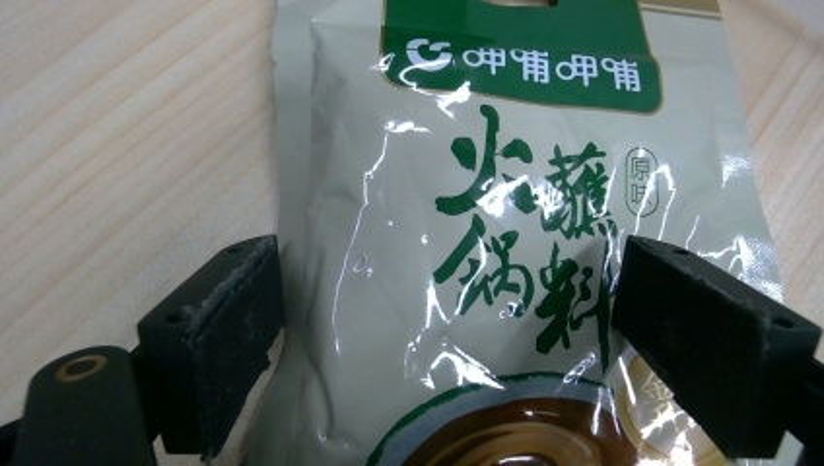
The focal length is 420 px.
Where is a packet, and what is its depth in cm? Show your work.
Position in the image: (508, 134)
Endpoints: (281, 231), (767, 233)
Apparent size = √((767 − 281)² + (233 − 231)²) = 486 px
Real size ≈ 11.2 cm
Distance from the camera = focal length × real size / apparent size = 420 × 11.2 / 486 = 9.7 cm
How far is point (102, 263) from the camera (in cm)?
10.4
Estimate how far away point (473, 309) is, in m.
0.085
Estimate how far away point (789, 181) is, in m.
0.114
